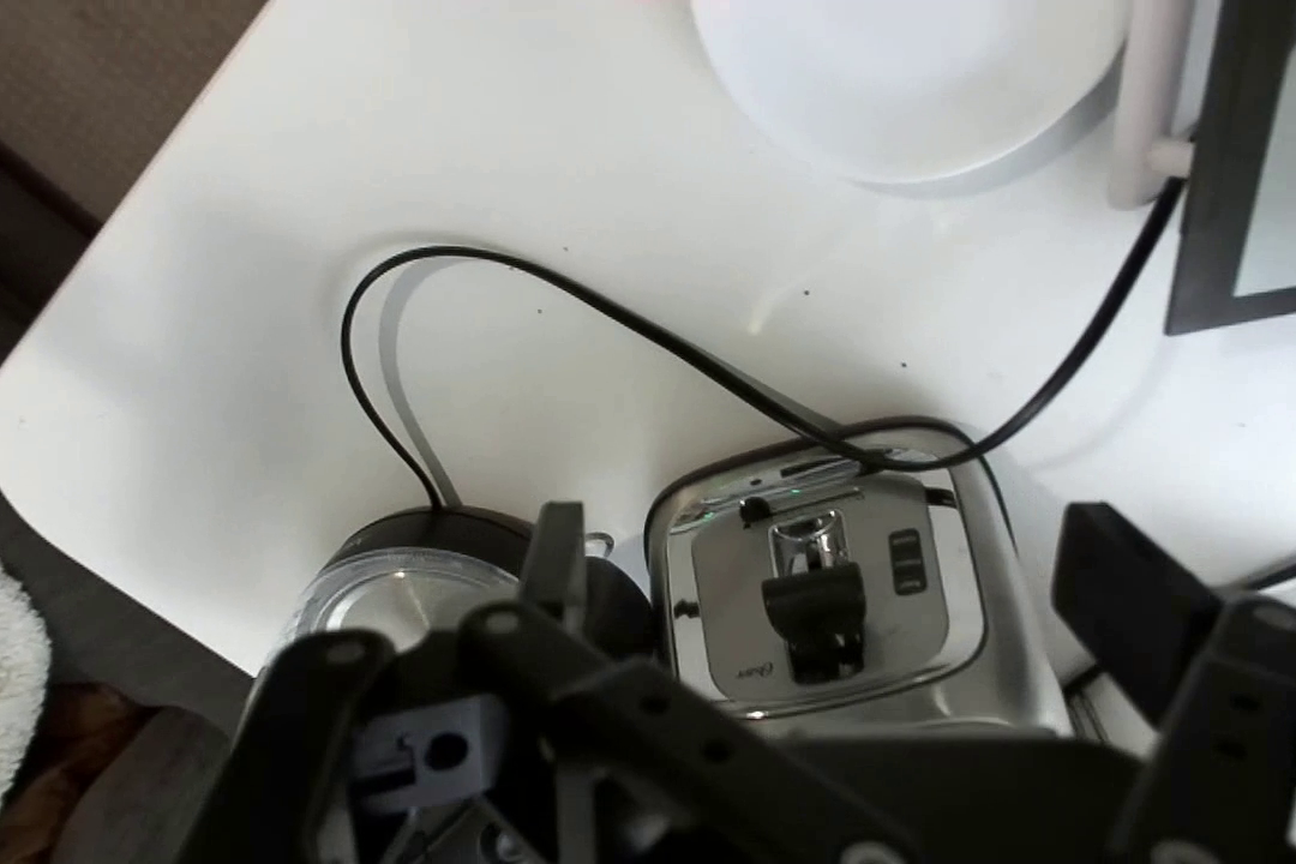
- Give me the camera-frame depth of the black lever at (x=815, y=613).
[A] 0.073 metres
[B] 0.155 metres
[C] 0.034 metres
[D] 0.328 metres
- [D]
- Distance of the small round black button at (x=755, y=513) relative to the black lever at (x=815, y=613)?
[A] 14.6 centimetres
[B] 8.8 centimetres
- [B]
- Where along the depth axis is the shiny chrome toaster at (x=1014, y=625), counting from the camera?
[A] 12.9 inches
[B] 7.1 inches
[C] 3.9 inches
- [A]
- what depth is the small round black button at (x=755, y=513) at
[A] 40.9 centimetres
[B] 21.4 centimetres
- [A]
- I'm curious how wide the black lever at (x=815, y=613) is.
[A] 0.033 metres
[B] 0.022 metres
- [A]
